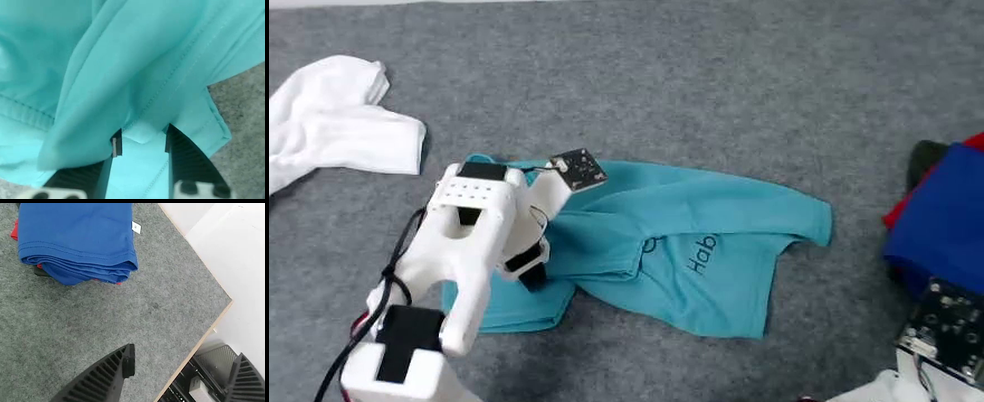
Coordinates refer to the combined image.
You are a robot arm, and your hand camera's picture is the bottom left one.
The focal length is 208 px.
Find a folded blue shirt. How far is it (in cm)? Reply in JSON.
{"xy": [75, 235], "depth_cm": 26.9}
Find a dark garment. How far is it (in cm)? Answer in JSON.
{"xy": [40, 272], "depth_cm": 28.2}
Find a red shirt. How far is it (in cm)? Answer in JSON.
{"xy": [14, 228], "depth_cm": 27.2}
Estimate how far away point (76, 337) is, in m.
0.278
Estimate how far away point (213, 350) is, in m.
0.962
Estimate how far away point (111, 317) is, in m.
0.317
